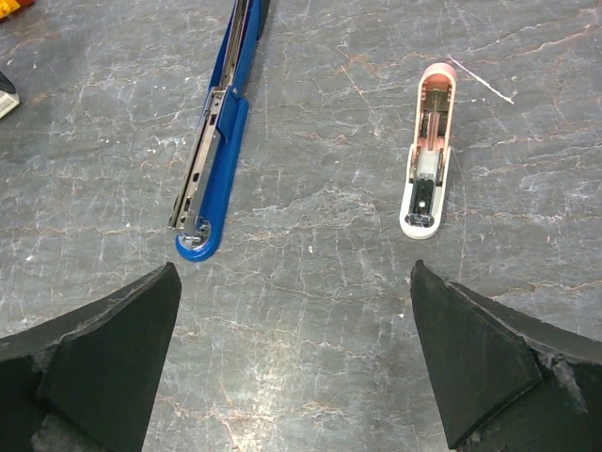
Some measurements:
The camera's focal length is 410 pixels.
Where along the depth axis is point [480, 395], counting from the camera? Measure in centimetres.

roughly 9.3 centimetres

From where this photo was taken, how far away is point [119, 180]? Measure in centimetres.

roughly 37.8 centimetres

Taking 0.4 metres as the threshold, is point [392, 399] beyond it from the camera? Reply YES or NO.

NO

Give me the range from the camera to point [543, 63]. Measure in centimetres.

roughly 30.9 centimetres

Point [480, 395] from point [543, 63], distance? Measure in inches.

roughly 12.1 inches

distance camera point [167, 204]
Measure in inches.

roughly 13.9 inches

